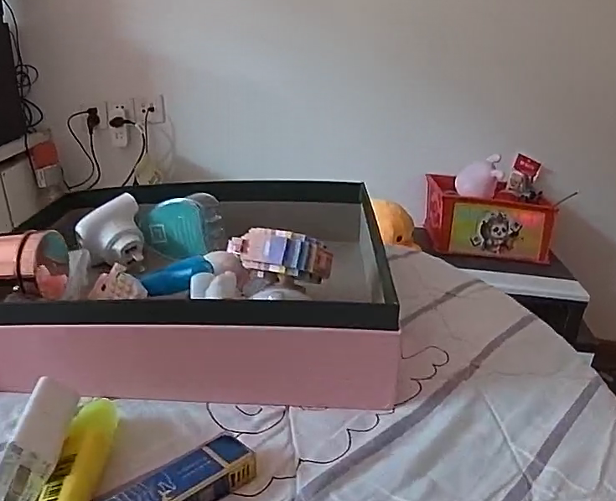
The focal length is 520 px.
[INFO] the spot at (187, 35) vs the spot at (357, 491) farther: the spot at (187, 35)
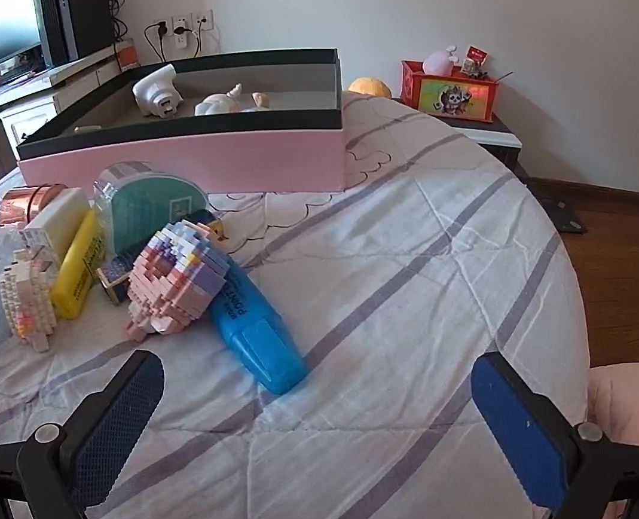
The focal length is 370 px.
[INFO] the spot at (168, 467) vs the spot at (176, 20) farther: the spot at (176, 20)
